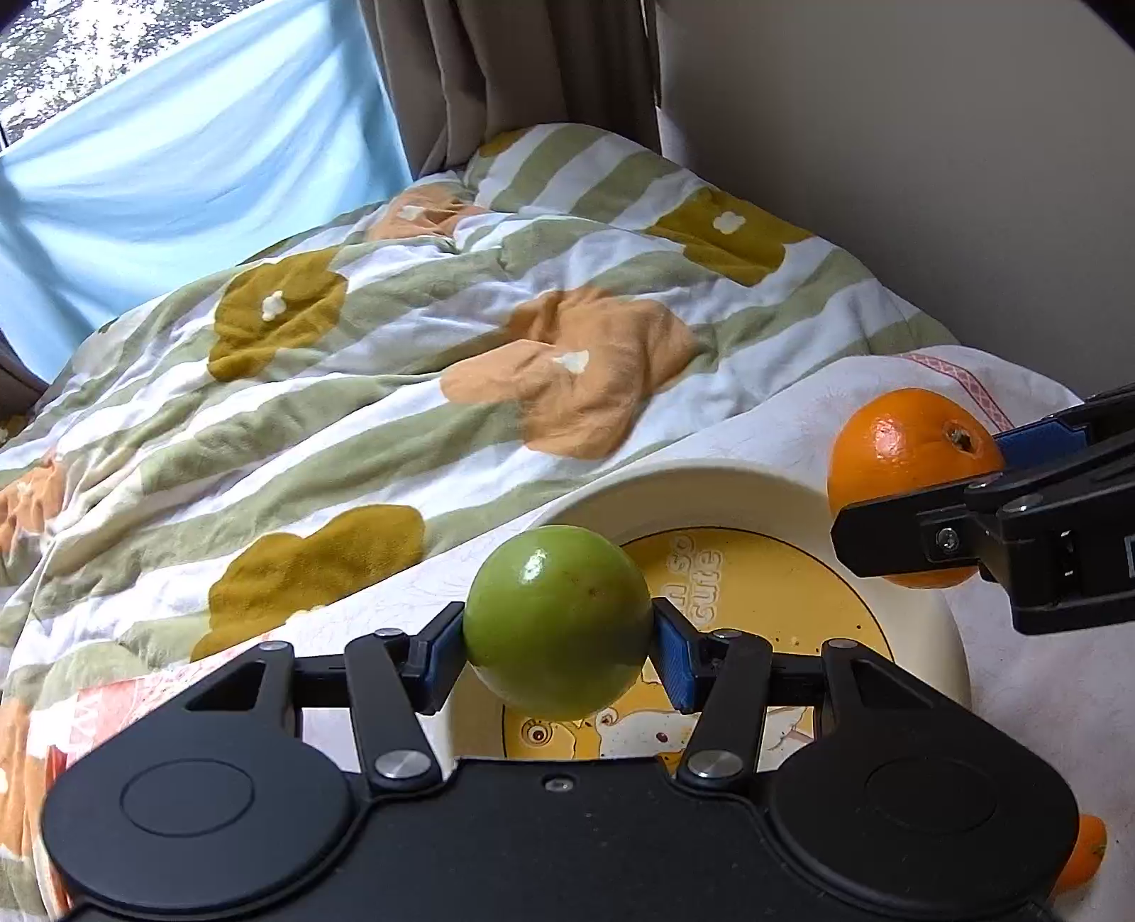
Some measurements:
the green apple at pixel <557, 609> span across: 2 inches
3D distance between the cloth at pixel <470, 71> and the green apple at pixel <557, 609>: 42 inches
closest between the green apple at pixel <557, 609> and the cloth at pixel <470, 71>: the green apple
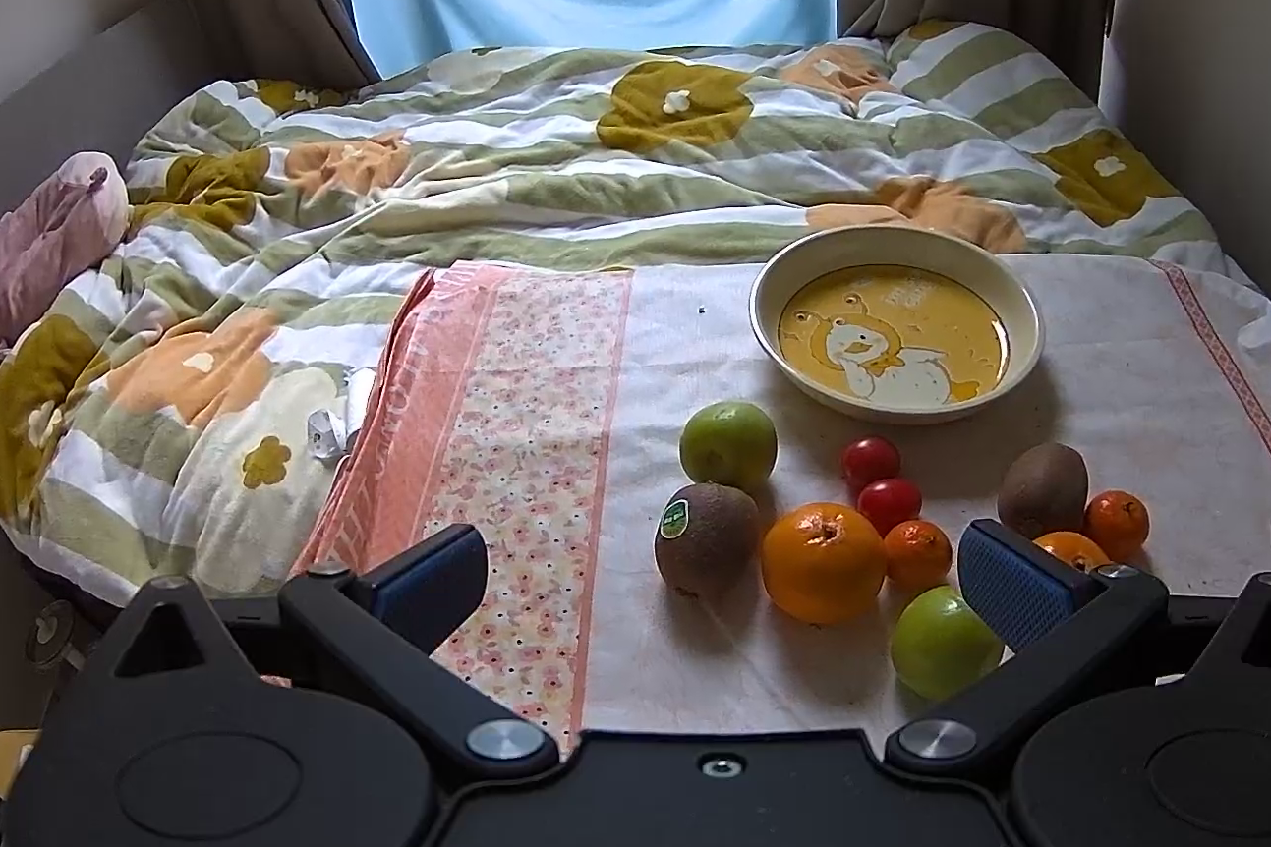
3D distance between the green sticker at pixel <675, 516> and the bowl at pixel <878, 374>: 7 inches
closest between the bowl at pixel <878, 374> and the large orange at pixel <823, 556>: the large orange
